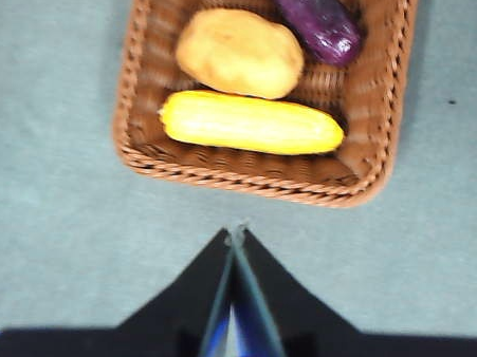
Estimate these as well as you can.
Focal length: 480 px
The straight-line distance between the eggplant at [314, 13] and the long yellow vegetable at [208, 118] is 0.106 m.
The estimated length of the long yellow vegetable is 0.132 m.
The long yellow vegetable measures 0.036 m across.
